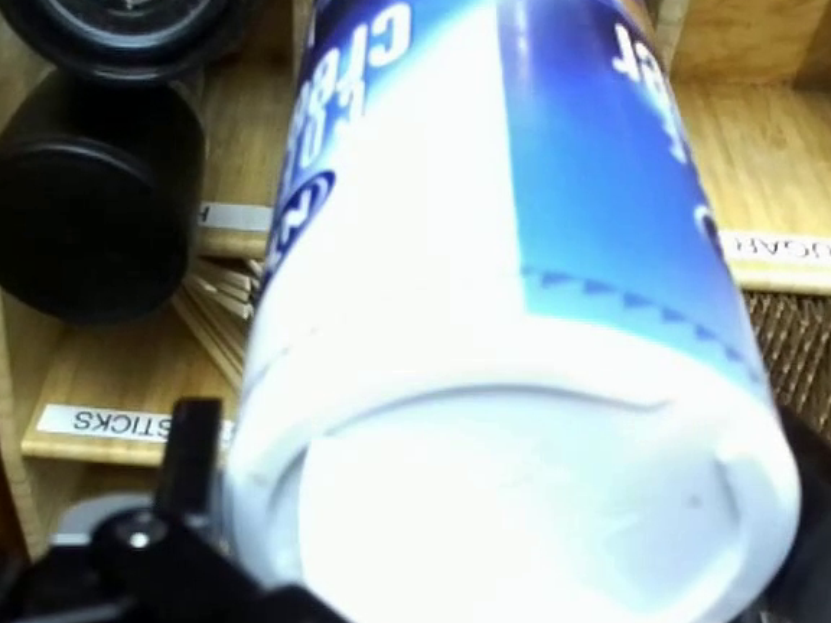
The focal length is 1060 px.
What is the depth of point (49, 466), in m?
0.374
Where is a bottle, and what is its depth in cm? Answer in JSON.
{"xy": [509, 467], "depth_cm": 13.4}
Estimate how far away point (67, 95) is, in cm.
26.7
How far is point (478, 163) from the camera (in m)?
0.148
